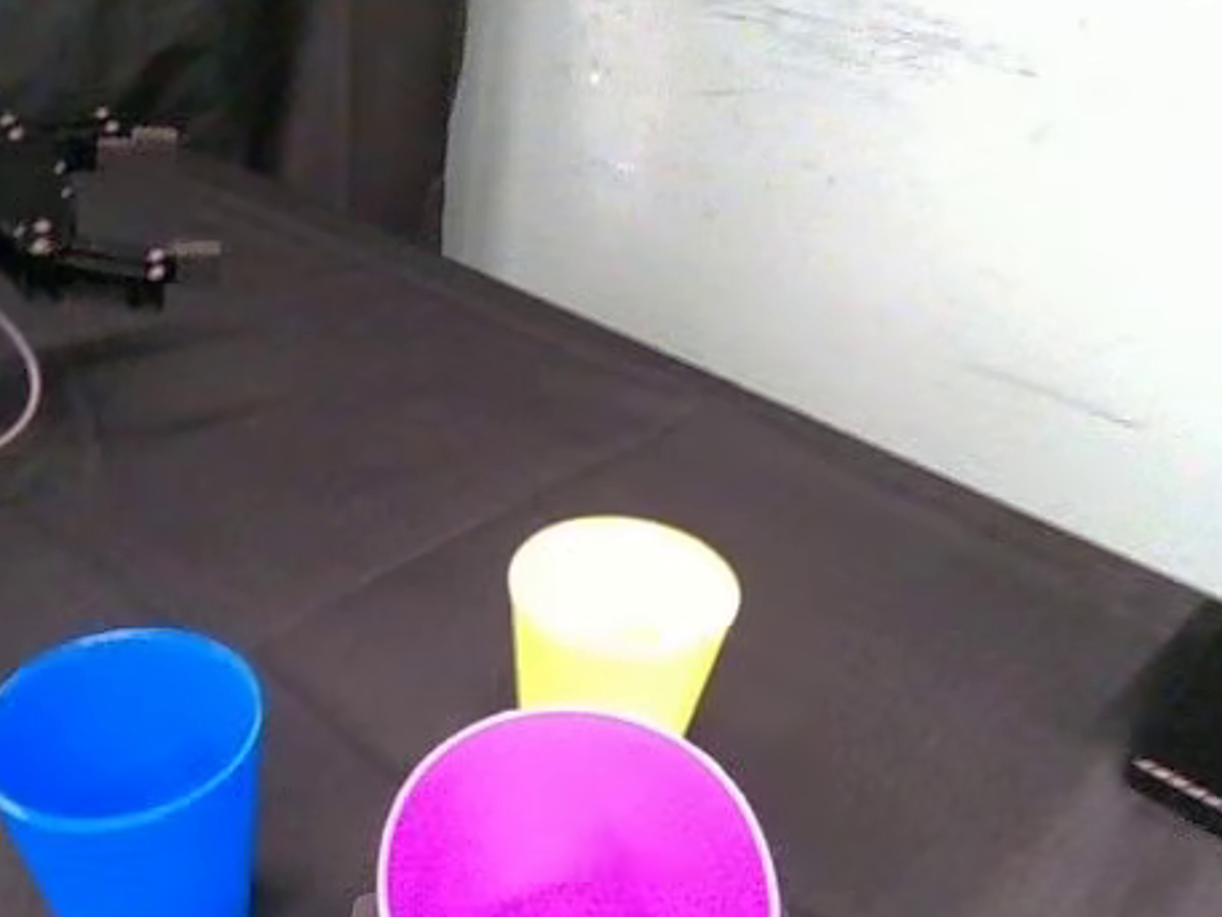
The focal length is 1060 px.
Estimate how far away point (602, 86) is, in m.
0.902
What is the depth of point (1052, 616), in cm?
43.6
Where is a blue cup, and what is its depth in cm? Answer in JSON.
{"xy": [118, 744], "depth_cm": 27.9}
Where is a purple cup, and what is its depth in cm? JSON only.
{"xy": [576, 870], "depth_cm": 18.8}
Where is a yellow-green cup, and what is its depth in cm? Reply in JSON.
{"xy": [624, 597], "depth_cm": 32.6}
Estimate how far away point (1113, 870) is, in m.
0.331
